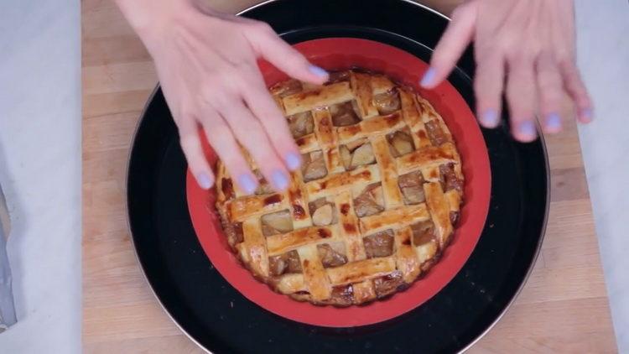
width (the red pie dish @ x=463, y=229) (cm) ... 23.4
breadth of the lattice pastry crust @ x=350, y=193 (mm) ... 194
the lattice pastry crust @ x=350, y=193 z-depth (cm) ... 76.9
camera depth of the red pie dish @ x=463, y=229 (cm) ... 76.2
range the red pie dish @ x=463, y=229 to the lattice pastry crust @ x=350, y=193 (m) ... 0.094
